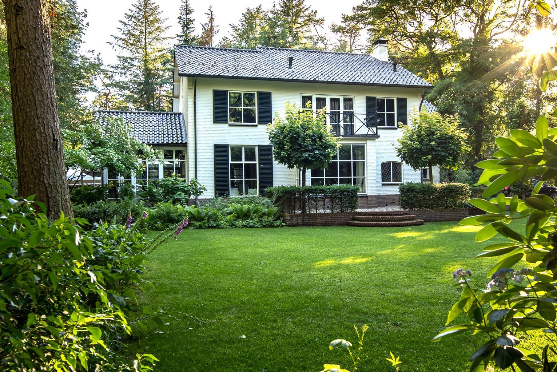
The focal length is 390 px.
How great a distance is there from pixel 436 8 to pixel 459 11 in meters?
1.67

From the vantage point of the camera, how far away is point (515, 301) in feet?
3.26

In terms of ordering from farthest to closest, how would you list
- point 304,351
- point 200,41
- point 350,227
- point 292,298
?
point 200,41, point 350,227, point 292,298, point 304,351

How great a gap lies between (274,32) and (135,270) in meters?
34.8

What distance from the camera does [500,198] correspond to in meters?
0.92

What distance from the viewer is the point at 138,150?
15.2 metres

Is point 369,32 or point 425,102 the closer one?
point 425,102

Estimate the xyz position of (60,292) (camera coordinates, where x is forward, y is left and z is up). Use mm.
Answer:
(1642, 896, -439)

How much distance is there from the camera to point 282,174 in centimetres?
1879

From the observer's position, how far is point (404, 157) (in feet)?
55.7

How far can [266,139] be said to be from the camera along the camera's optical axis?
18667mm

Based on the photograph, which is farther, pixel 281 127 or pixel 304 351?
pixel 281 127

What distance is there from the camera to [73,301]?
64.2 inches

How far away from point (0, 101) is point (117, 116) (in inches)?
303

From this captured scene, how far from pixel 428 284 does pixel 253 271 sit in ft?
8.07

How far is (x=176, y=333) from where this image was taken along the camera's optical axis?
11.3 feet

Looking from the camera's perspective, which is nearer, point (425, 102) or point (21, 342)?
point (21, 342)

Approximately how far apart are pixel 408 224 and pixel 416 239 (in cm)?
413

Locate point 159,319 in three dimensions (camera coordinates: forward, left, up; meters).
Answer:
(2.16, 0.65, -0.73)

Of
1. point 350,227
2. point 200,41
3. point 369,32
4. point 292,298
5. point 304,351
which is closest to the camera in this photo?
point 304,351

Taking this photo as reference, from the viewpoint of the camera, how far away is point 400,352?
2870 millimetres

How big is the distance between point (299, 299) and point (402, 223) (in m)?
9.93

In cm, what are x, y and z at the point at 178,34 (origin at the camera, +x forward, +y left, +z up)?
(3721, 919, 1405)
